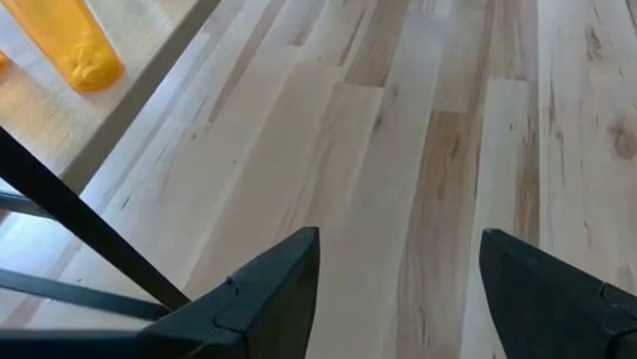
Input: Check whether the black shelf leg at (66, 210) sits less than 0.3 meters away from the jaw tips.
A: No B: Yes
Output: B: Yes
